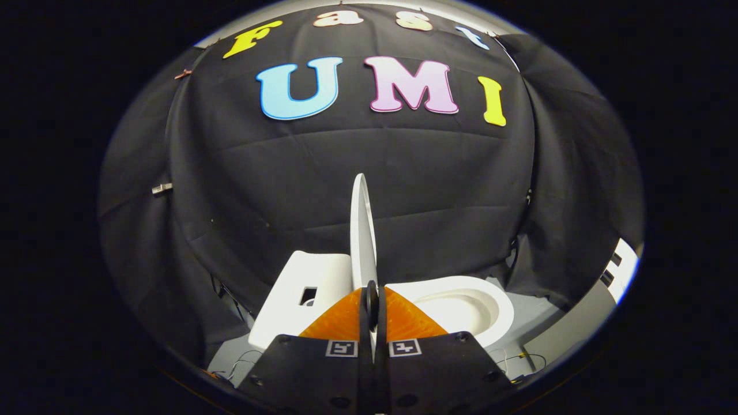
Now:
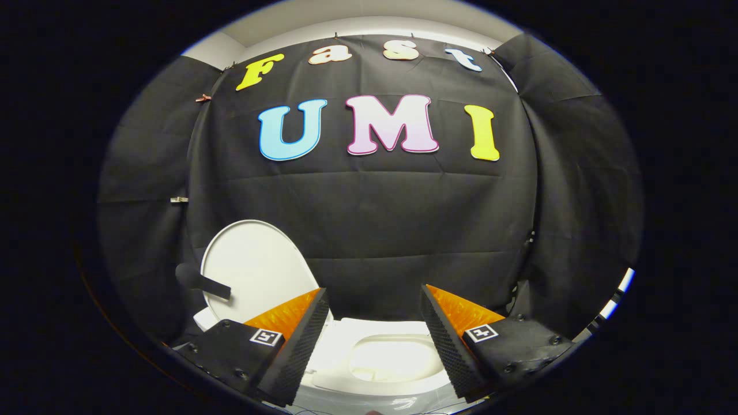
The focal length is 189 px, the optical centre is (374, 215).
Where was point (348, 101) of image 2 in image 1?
[367, 60]
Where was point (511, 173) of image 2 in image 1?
[514, 138]
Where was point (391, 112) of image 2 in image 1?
[413, 73]
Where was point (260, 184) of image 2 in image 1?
[267, 149]
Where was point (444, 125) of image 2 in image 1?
[461, 91]
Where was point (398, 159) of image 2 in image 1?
[422, 118]
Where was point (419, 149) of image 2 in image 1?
[441, 110]
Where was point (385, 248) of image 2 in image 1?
[411, 206]
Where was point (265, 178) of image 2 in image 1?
[272, 141]
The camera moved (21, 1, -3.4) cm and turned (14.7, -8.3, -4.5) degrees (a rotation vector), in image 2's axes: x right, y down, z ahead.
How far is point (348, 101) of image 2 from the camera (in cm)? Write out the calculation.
Match in image 1: (367, 60)
Lens distortion: too large to triangulate
Estimated depth: about 67.3 cm
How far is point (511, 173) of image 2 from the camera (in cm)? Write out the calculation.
Match in image 1: (514, 138)
Lens distortion: too large to triangulate
Estimated depth: about 70.6 cm
